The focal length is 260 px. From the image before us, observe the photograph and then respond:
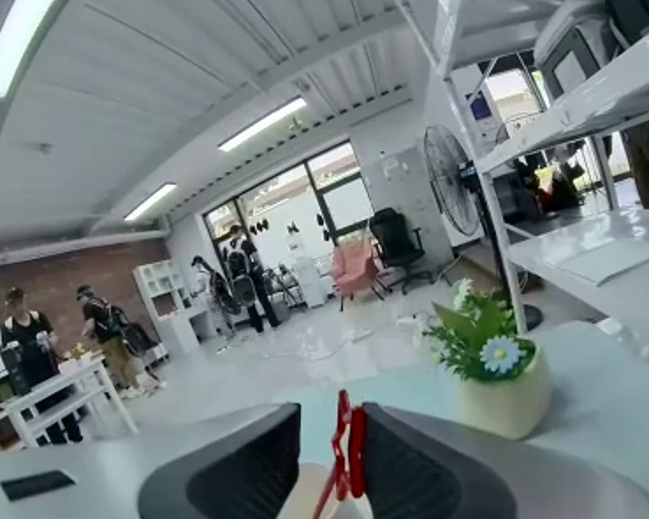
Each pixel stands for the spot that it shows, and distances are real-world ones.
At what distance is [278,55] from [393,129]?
2.161 meters

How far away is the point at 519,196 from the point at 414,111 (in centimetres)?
206.6

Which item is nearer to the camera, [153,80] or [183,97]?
[153,80]

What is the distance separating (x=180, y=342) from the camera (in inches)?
169.13

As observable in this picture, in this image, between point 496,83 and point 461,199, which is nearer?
point 461,199

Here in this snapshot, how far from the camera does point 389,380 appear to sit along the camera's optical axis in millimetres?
442

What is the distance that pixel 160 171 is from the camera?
10.992ft

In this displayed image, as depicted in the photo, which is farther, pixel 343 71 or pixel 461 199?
pixel 343 71

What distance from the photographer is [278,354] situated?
277.0 cm

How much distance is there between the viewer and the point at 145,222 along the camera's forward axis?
4.402 metres

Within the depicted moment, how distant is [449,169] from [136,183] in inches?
148.41

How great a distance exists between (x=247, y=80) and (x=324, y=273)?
118.81 inches

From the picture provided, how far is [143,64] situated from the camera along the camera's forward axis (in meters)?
1.696

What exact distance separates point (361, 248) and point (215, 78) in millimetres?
2757

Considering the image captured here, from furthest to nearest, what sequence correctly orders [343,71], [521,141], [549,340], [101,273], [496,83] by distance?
[101,273], [496,83], [343,71], [521,141], [549,340]

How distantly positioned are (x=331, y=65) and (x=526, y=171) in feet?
10.174

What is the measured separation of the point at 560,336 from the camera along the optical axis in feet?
1.126

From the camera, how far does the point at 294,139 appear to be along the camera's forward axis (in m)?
4.227

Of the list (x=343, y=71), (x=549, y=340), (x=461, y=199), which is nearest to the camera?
(x=549, y=340)

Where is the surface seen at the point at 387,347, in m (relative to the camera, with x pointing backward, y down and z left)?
(-2.056, 0.716, -0.515)

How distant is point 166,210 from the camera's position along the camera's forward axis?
4.396m

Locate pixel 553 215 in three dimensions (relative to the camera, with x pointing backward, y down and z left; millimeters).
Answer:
(-3062, -671, -3250)

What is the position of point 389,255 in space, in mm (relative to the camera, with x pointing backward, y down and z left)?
(-3558, -53, -887)
